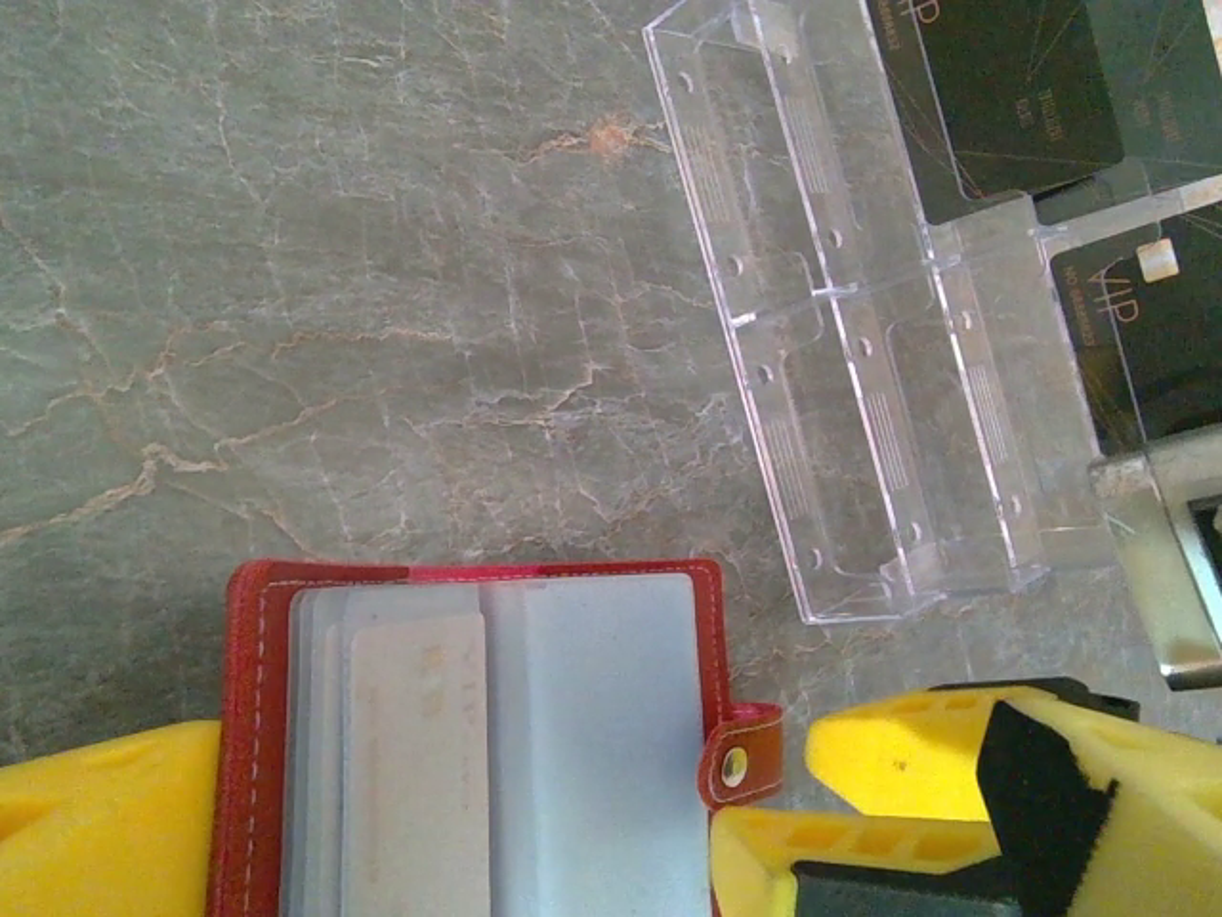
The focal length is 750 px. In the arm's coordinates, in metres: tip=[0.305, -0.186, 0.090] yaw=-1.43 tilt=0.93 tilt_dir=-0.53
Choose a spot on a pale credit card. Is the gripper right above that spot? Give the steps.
Pale credit card: at (411, 765)
Spot straight below the gripper: (420, 706)
Error right in the image ≈ -0.001 m
Error up in the image ≈ -0.010 m
Image right, in the arm's axes = (cos(yaw), sin(yaw)) = (cos(-1.43), sin(-1.43)) = (0.140, -0.990)
Image up, in the arm's axes = (-sin(yaw), cos(yaw)) = (0.990, 0.140)
Move = error right × image right + error up × image up = -0.001 × (0.140, -0.990) + (-0.010) × (0.990, 0.140) = (-0.010, 0.000) m
Goal = tip + move = (0.305, -0.186) + (-0.010, 0.000) = (0.295, -0.186) m
Length of the move = √((-0.010)² + 0.000²) = 0.010 m
Lined up (within 0.02 m)? 0.010 < 0.02, so yes
